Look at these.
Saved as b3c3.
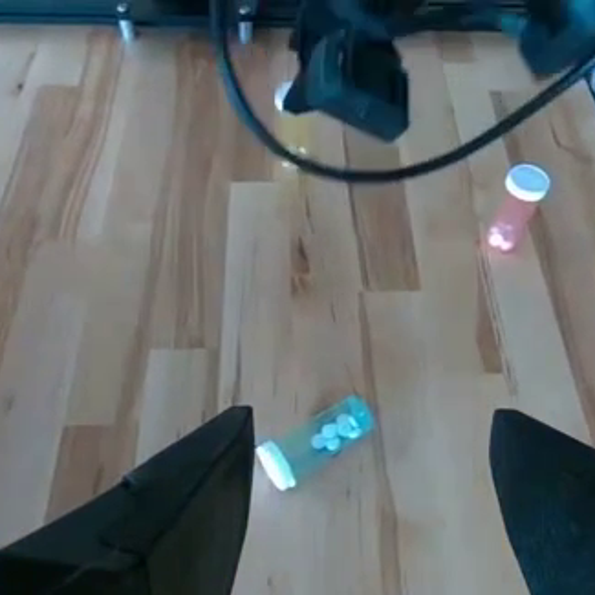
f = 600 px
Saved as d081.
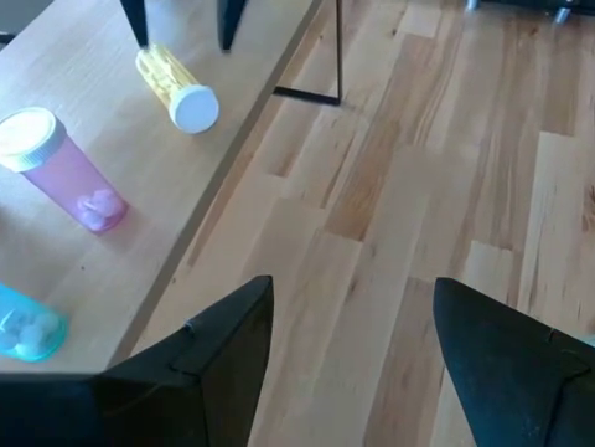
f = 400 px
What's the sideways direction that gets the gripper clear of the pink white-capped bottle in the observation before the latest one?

Left.

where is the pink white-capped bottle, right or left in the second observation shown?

Left.

